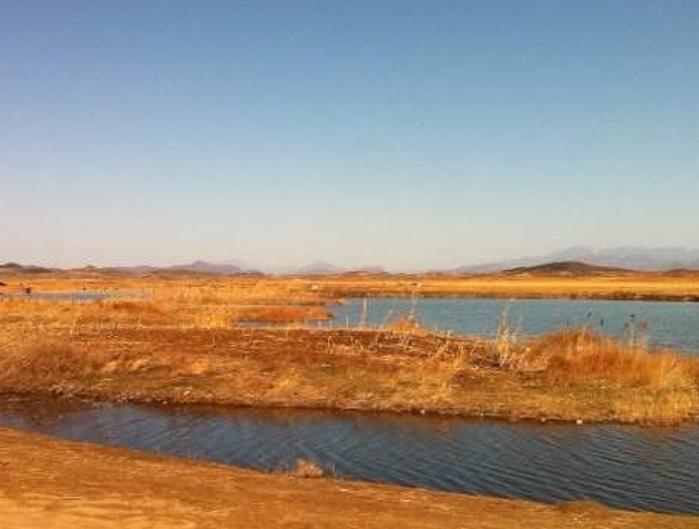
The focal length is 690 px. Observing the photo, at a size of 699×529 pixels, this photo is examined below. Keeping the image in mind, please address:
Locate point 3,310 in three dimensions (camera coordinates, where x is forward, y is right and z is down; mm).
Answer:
(40334, -20213, 2711)

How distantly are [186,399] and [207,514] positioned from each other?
41.6 feet

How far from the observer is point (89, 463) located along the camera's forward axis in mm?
12346

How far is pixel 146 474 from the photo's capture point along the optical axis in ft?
38.5

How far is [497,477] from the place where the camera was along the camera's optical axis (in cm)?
1456

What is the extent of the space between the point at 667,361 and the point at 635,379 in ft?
4.46

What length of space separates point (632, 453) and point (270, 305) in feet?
137

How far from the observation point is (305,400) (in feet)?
69.8

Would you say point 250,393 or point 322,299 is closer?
point 250,393

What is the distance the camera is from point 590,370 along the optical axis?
24.3 metres

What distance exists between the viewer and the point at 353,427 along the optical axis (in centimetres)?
1901

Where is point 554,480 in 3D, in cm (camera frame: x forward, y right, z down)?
(1435, 419, 444)

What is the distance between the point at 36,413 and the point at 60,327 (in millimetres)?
14373

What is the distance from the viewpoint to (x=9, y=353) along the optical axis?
25.1 meters

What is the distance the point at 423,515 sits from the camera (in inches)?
394

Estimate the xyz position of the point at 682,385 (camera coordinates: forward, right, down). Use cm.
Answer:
(2218, 1054, 384)

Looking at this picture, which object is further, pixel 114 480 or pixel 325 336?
pixel 325 336

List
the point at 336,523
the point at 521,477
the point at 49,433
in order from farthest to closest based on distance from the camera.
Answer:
the point at 49,433 > the point at 521,477 > the point at 336,523

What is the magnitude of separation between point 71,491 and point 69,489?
0.31 feet

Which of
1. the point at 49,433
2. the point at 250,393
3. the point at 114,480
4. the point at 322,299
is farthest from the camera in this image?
the point at 322,299

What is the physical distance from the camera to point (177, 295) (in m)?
53.9

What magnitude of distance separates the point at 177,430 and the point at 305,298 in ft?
171

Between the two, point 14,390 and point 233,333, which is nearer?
point 14,390
